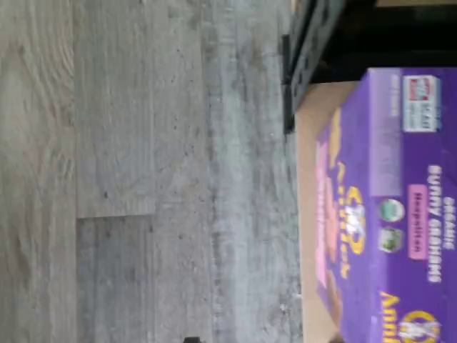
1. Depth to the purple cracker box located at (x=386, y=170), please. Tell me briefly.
Roughly 0.186 m from the viewpoint.
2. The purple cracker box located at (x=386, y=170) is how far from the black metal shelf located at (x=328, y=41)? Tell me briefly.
About 0.084 m, straight-line.
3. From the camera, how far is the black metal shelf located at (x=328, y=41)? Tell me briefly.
Estimated at 0.231 m.
